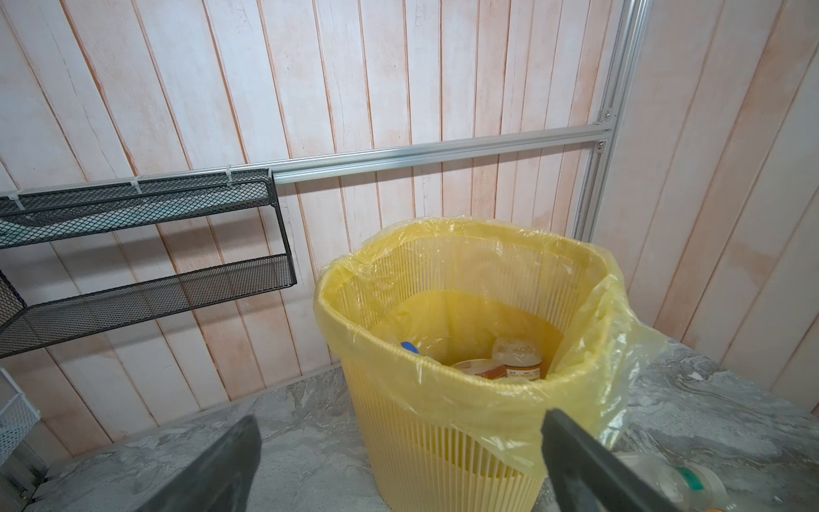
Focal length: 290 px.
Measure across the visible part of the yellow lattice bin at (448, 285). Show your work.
Actual size ≈ 27.9 cm
Edge pixels: (450, 218), (544, 477)
Apparent size = √((544 − 450)² + (477 − 218)²) = 276 px
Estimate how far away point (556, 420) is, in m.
0.087
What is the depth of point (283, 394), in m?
0.535
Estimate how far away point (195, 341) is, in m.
0.491
